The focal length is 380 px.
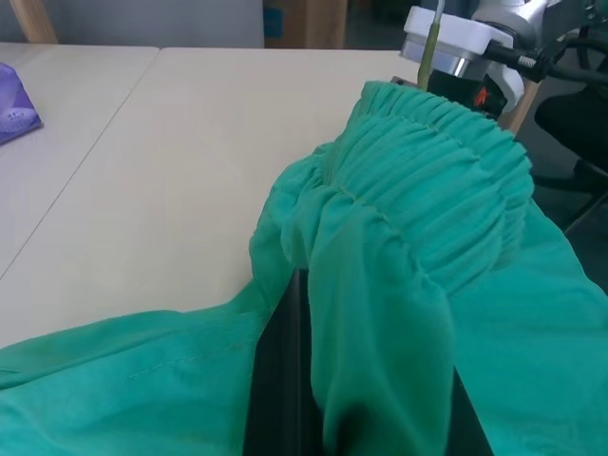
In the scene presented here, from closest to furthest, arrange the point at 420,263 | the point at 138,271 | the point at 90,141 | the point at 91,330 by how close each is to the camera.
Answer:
the point at 420,263 → the point at 91,330 → the point at 138,271 → the point at 90,141

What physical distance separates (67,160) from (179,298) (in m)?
0.21

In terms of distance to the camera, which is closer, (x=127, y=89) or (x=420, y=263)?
(x=420, y=263)

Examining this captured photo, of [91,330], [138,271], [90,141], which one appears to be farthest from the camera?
[90,141]

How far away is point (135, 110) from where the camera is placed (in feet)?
1.35

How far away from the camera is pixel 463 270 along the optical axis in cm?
6.6

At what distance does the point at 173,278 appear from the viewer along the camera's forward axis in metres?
0.24

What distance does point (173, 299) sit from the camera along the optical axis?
23.1 cm

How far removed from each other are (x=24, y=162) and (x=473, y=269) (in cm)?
40.1

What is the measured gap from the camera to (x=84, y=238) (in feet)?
0.89

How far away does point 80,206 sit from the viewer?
0.30 metres

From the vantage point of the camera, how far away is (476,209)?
0.07 m

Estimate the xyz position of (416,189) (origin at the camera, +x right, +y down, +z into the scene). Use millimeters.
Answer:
(20, -7, 68)

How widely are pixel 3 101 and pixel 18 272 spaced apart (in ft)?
0.66

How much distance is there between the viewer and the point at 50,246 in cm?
26.4

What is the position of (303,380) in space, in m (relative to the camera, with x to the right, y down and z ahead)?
(0.000, 0.025, 0.063)

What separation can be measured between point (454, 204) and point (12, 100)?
17.06 inches

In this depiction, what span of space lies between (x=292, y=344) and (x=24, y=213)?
31.4 centimetres

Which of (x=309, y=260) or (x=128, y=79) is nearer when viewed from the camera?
(x=309, y=260)

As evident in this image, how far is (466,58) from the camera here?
220 millimetres

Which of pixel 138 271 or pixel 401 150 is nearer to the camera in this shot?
pixel 401 150

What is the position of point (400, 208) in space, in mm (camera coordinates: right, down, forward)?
(17, -4, 66)

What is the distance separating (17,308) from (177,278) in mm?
96
